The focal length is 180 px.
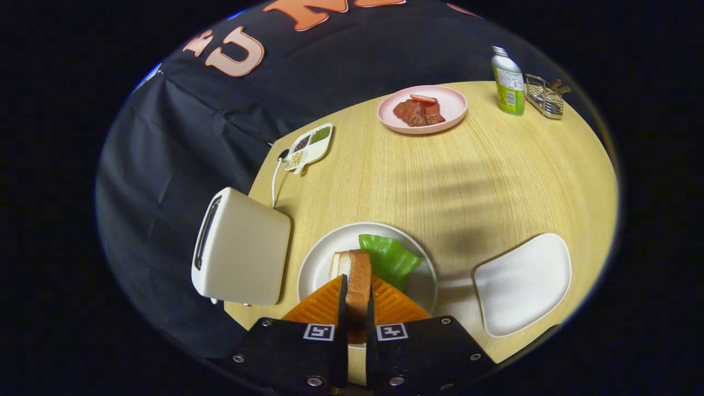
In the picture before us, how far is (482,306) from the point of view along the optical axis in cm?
13.9

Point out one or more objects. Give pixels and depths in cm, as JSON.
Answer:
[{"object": "wooden table", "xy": [495, 176], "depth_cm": 20.6}]

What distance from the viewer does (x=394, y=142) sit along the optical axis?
33.6 centimetres

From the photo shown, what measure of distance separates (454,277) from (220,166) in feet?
3.633

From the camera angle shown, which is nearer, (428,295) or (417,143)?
(428,295)

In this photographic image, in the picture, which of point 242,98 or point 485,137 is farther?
point 242,98

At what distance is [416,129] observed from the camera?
286mm

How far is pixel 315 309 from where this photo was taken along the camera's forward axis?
88mm

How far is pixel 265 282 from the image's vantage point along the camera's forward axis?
253mm

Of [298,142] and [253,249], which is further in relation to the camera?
[298,142]

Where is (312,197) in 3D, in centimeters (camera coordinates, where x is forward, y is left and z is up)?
(37.7, 9.7, 2.0)

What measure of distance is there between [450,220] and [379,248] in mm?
113

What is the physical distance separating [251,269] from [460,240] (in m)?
0.312

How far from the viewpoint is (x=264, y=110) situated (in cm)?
69.8

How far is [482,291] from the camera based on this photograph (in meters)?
0.149

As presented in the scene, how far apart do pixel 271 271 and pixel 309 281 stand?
0.258ft

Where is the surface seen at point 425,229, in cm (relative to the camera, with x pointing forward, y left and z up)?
(23.2, -9.4, -3.8)

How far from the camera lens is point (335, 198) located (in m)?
0.341
